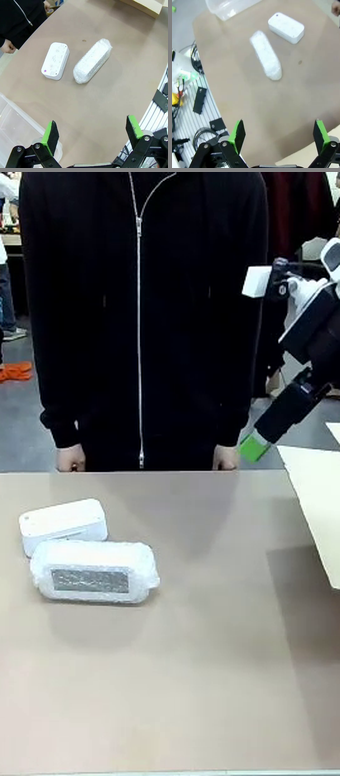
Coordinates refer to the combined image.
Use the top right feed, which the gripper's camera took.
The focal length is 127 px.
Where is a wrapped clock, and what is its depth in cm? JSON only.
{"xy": [266, 60], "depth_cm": 37.9}
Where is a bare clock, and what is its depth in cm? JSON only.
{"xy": [286, 27], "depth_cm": 42.5}
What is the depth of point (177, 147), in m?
0.577
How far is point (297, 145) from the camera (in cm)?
39.1
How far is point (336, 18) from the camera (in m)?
1.392
